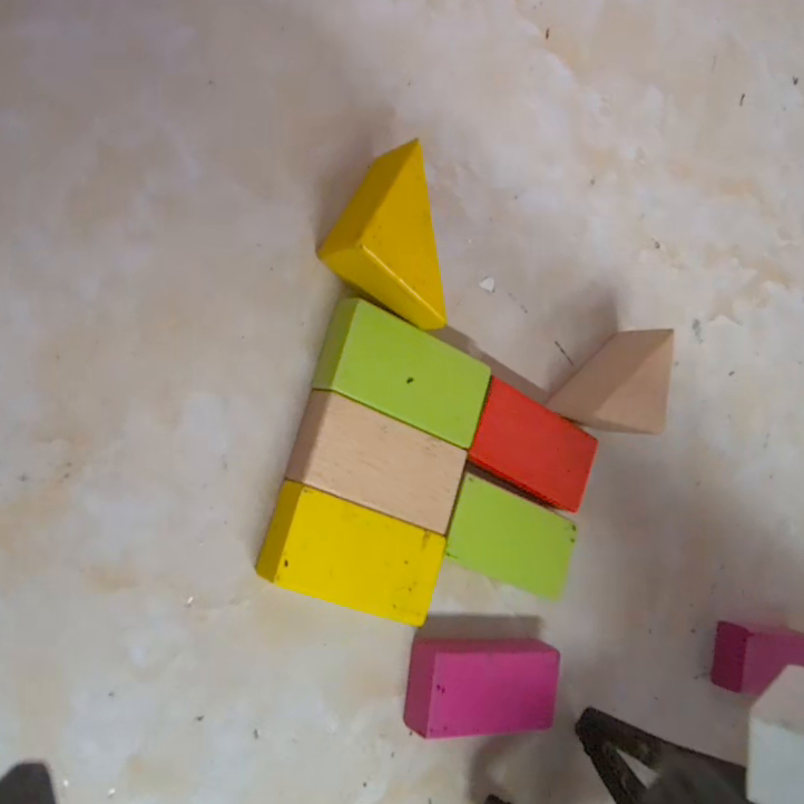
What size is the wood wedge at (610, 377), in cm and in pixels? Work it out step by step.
Physical size ≈ 3.8 cm
Opposite edges: (569, 374), (670, 383)
Apparent size = √((670 - 569)² + (383 - 374)²) = 101 px
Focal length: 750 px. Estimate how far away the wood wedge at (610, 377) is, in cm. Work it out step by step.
Depth = focal length · physical size / apparent size = 750 · 3.8 / 101 = 28.2 cm
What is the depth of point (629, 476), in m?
0.330
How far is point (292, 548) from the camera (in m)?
0.233
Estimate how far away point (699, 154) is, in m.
0.353
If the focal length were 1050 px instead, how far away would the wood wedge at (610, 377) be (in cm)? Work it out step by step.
Depth = focal length · physical size / apparent size = 1050 · 3.8 / 101 = 39.5 cm
